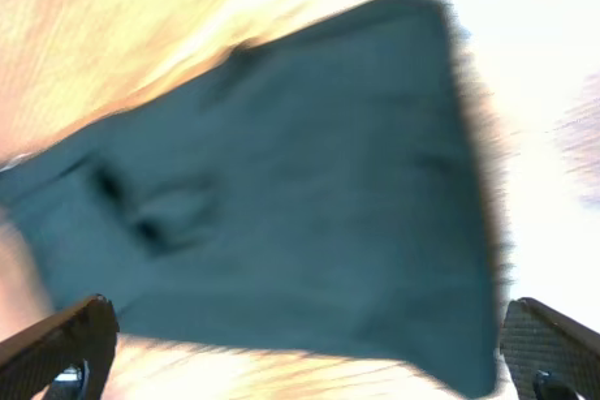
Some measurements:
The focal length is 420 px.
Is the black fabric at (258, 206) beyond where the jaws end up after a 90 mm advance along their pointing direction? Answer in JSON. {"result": true}
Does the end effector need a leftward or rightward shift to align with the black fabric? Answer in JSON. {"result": "left"}
